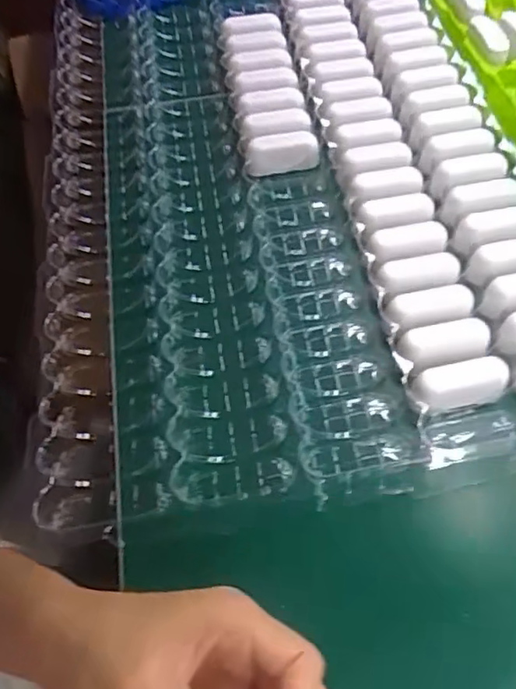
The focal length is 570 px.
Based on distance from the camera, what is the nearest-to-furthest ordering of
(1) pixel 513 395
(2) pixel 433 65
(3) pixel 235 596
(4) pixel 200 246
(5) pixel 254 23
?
1. (3) pixel 235 596
2. (1) pixel 513 395
3. (4) pixel 200 246
4. (2) pixel 433 65
5. (5) pixel 254 23

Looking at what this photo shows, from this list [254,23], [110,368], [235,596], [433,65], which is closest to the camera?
[235,596]

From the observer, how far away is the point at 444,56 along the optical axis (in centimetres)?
52.7

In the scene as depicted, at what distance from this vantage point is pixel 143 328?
16.70 inches

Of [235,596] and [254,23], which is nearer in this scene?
[235,596]

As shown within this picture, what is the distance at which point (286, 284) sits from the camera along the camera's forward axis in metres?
0.433

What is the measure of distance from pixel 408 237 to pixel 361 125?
12.9 cm

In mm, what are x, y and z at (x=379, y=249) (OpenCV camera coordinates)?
(91, -71, 419)

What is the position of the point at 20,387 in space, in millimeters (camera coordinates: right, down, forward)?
(-440, 79, 1127)

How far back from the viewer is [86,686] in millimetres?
243

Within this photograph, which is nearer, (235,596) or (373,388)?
(235,596)

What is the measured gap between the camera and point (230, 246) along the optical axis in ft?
1.503

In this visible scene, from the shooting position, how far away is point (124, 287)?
45.2 cm

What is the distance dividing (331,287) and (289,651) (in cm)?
26.0

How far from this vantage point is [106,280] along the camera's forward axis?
44.8 centimetres

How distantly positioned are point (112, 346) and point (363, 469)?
19.3 cm

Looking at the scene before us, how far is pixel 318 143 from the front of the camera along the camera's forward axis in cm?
48.6

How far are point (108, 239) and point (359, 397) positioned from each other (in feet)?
0.789

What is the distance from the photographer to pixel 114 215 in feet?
1.585

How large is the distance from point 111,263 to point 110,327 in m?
0.062

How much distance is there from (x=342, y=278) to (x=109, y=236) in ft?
0.628

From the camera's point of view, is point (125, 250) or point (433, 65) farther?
point (433, 65)

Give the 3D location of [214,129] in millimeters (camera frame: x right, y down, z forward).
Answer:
(-40, -202, 538)
